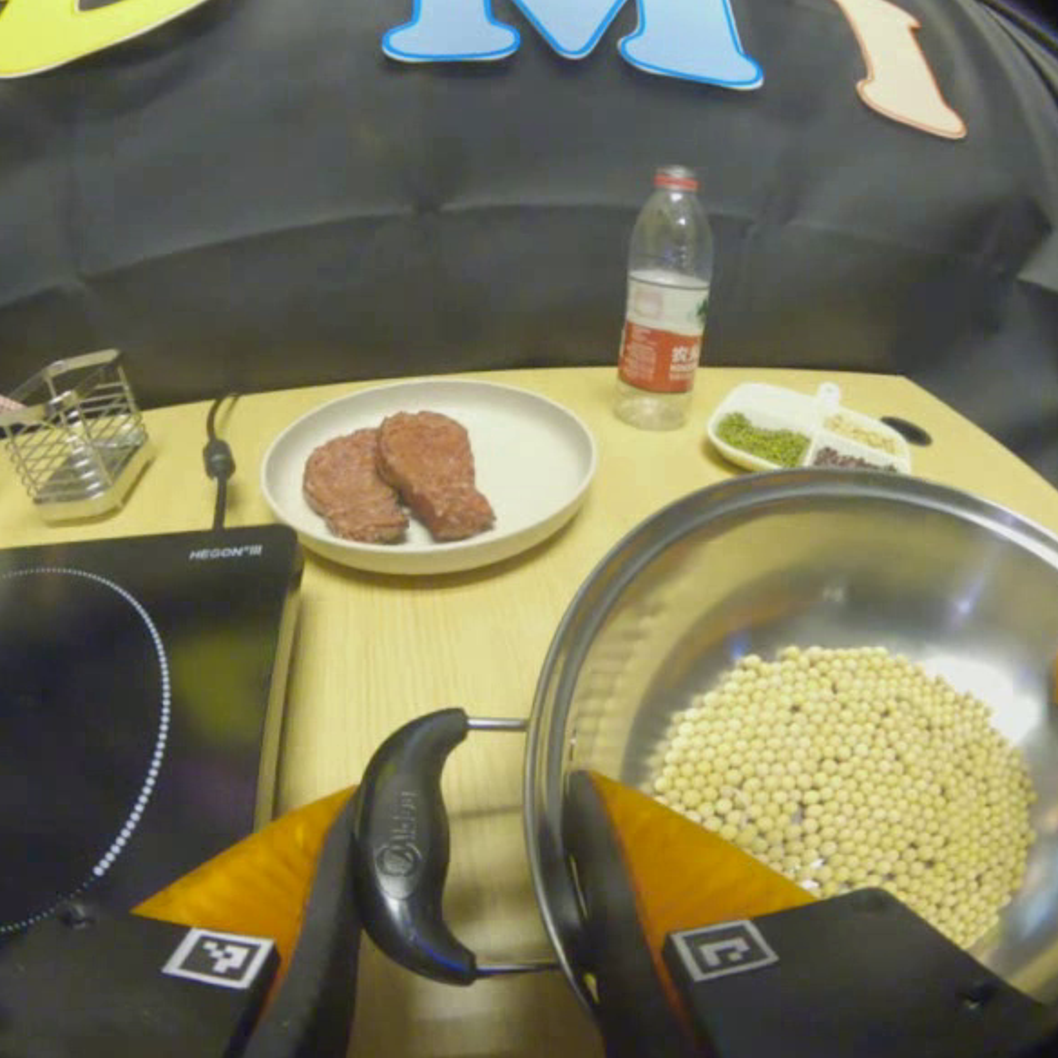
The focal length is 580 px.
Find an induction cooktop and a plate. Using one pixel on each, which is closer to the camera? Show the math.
Induction cooktop: at (38, 749), depth ≈ 15.6 cm
Plate: at (529, 441), depth ≈ 40.5 cm
Depths: 15.6 < 40.5
Closer to the camera: induction cooktop
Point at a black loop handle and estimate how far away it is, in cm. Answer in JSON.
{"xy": [401, 848], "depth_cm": 10.9}
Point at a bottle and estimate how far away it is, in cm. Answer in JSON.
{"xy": [667, 269], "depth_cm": 34.6}
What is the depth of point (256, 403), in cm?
49.7
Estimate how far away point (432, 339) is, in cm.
50.5
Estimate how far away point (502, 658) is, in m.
0.27
